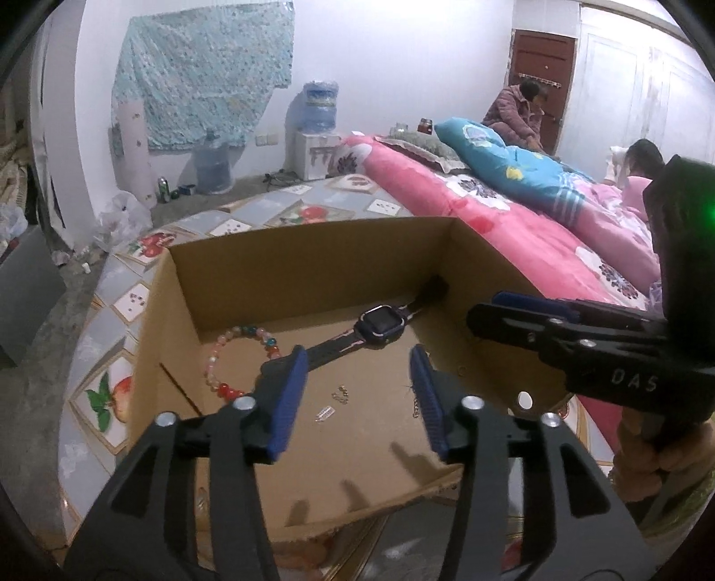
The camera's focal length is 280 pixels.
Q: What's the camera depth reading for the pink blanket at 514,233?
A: I'd say 0.449 metres.
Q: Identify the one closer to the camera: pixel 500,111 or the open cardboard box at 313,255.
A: The open cardboard box at 313,255 is closer.
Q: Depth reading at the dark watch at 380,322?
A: Maybe 0.287 metres.
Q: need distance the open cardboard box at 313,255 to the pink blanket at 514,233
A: I'd say 0.391 metres.
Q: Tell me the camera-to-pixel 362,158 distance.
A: The depth is 0.751 metres.
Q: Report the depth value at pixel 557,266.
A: 0.377 metres or so.
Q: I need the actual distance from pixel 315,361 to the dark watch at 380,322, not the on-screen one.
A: About 0.081 metres apart.
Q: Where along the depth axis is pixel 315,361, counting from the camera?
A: The depth is 0.251 metres.
